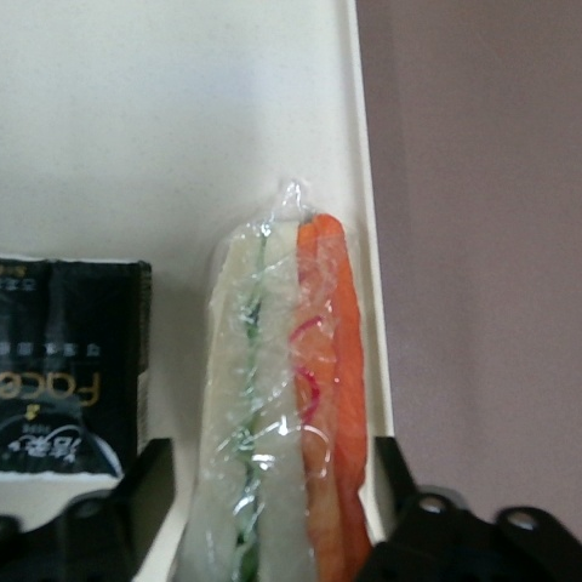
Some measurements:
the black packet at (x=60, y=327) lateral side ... left
